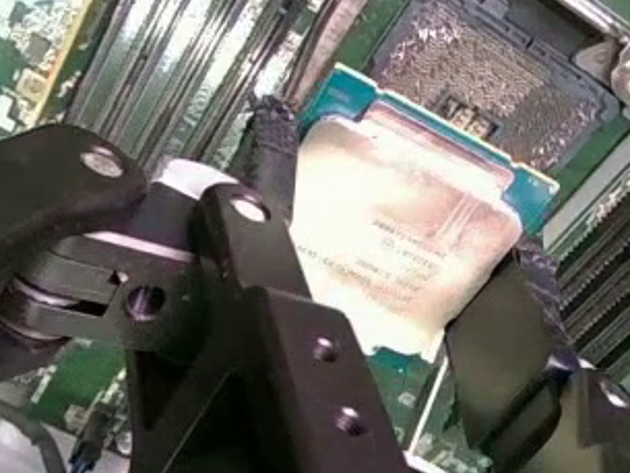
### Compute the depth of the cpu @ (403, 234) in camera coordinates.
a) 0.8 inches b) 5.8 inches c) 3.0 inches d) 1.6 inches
b

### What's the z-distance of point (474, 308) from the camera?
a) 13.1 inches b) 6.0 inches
b

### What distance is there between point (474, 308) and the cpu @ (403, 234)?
0.8 inches

